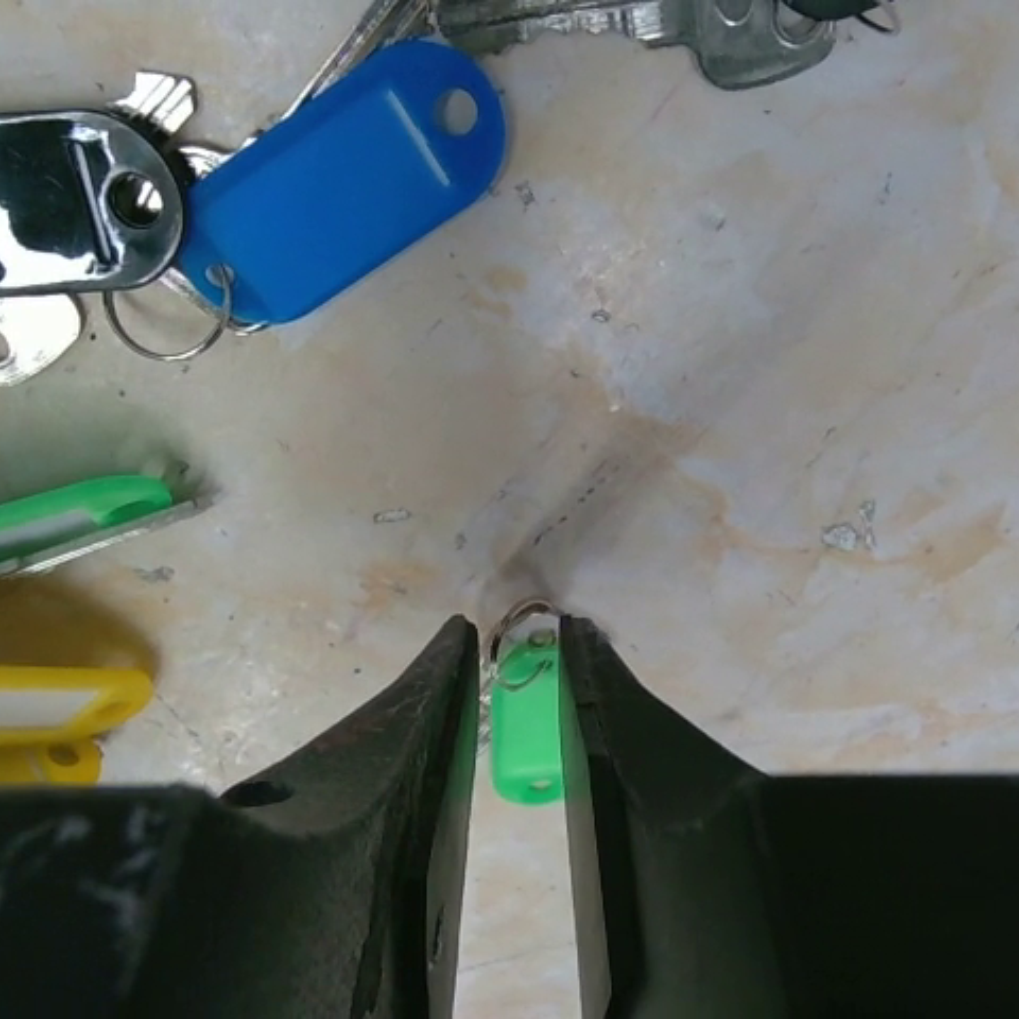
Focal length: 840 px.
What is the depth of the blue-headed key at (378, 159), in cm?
11.5
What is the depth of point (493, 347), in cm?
13.1
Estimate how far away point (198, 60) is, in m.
0.10
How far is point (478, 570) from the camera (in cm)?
15.4
